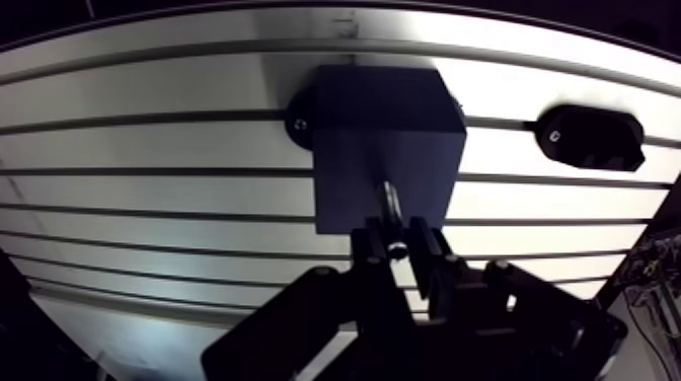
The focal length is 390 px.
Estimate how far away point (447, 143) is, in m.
0.179
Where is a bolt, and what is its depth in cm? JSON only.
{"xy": [391, 215], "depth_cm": 18.1}
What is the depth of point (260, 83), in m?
0.237
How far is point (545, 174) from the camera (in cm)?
27.6
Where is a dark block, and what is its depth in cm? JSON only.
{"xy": [385, 110], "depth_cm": 18.8}
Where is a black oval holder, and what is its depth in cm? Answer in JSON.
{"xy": [591, 137], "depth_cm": 21.9}
